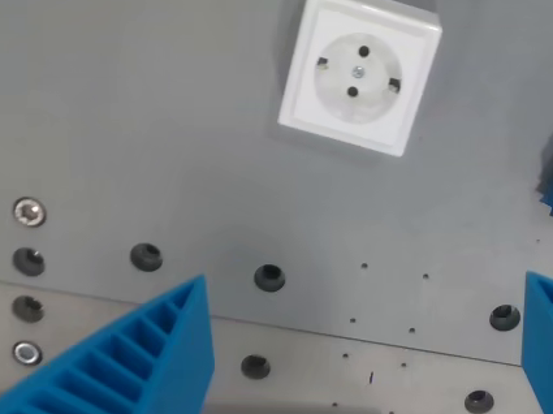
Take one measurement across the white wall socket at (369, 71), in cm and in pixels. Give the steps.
True size: about 6.0 cm
Endpoints: (295, 49), (423, 87)
Apparent size = sqrt((423 - 295)^2 + (87 - 49)^2) = 134 px
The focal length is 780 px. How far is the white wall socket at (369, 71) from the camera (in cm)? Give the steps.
Distance = focal length * true size / apparent size = 780 * 6.0 / 134 = 34.9 cm
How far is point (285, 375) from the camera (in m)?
0.48
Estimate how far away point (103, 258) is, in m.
0.45
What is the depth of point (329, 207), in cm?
43.8
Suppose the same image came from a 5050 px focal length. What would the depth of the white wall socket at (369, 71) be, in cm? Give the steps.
Distance = focal length * true size / apparent size = 5050 * 6.0 / 134 = 226.1 cm
